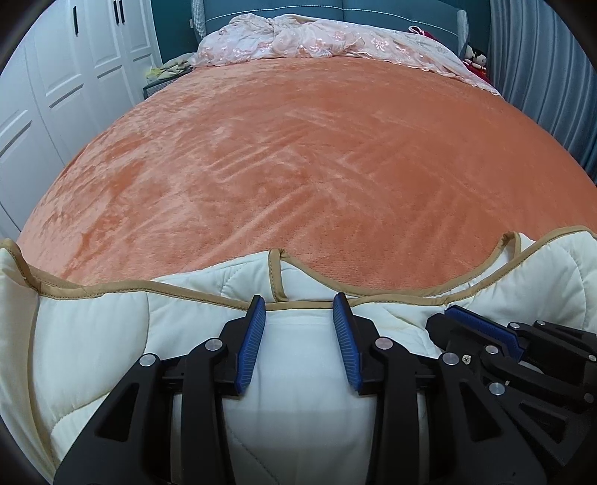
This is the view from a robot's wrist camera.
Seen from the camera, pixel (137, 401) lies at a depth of 0.041 m.
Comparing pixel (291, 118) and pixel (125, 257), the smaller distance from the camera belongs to pixel (125, 257).
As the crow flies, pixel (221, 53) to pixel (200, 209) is 1.124 m.
